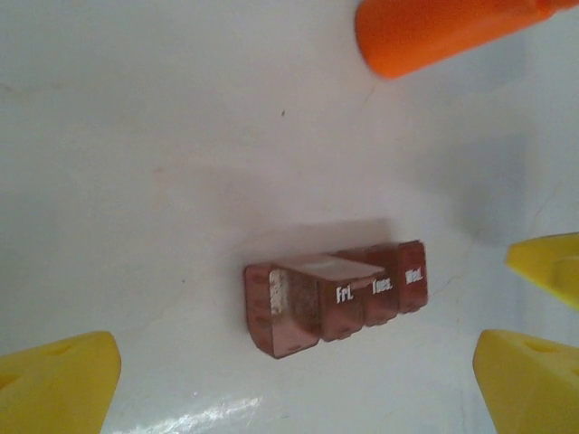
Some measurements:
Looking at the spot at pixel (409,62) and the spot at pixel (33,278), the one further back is the spot at pixel (409,62).
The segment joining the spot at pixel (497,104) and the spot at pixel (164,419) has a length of 36.2 centimetres.
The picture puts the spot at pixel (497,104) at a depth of 33.2 centimetres.
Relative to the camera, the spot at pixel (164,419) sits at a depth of 13.7 centimetres.
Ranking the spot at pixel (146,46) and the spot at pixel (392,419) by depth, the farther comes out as the spot at pixel (392,419).
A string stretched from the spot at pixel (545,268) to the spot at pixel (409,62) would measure 16.1 centimetres.
